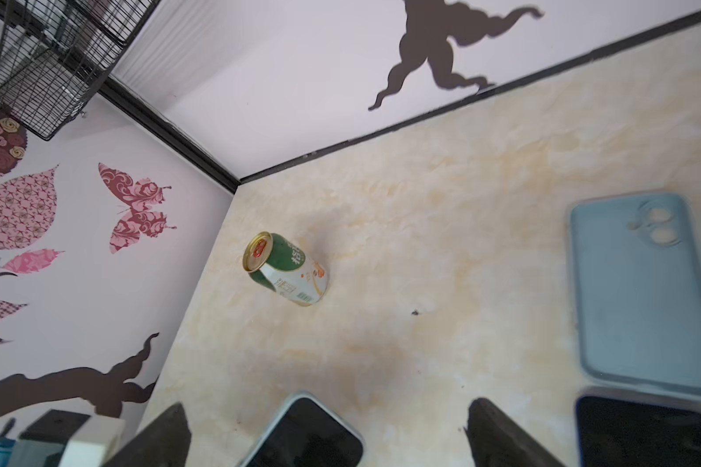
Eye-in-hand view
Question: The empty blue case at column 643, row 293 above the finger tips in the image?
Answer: Yes.

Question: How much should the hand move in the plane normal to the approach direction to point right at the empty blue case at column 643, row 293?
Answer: Right: 244 mm, down: 43 mm.

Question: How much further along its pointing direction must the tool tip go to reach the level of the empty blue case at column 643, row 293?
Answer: 132 mm.

